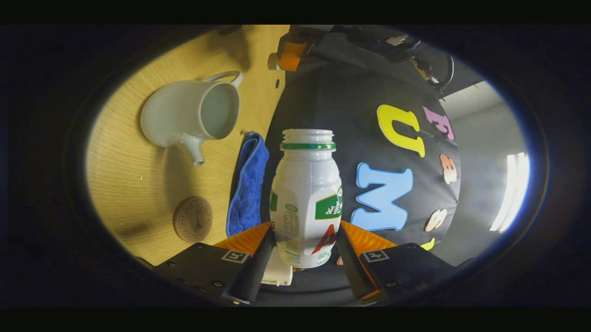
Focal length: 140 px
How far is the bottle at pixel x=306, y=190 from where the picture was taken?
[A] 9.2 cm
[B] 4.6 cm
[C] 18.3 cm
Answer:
[A]
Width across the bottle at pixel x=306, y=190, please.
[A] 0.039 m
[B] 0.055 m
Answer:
[B]
